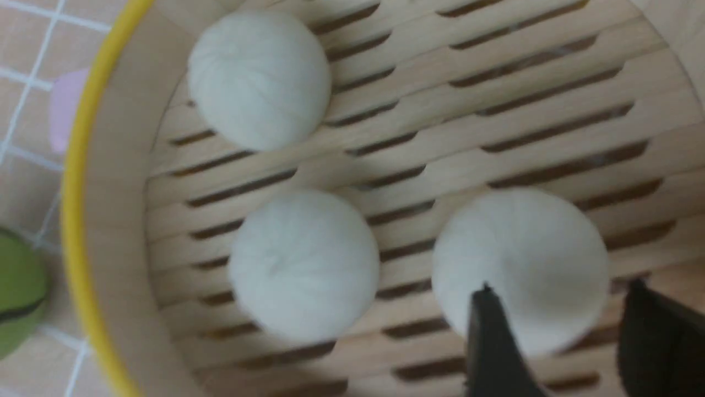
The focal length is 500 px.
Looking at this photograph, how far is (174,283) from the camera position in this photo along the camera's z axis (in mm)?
232

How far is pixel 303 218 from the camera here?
0.19m

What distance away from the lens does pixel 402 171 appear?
0.21m

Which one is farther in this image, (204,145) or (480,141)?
(204,145)

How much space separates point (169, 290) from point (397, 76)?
5.61 inches

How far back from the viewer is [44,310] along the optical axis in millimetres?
285

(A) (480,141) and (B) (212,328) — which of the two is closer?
(A) (480,141)

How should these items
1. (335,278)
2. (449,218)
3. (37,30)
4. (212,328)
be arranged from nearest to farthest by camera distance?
(335,278) → (449,218) → (212,328) → (37,30)

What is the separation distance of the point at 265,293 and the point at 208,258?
6.3cm

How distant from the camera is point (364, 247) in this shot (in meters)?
0.19

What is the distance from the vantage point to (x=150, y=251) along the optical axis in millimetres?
239

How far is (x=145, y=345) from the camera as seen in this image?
209 millimetres

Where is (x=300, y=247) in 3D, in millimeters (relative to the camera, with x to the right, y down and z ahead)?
(-23, 15, 183)

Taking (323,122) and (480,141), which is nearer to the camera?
(480,141)

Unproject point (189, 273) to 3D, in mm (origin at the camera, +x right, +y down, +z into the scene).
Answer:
(-81, 31, 234)

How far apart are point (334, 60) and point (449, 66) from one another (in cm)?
5.4

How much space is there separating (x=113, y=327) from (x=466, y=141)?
0.532 ft

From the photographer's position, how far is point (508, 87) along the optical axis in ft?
0.68

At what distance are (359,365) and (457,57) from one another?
13.7 cm

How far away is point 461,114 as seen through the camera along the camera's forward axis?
213mm

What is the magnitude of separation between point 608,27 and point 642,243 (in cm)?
8.6

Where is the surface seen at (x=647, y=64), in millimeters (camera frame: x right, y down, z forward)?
(109, -55, 192)

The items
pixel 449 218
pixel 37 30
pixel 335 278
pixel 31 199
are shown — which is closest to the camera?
pixel 335 278
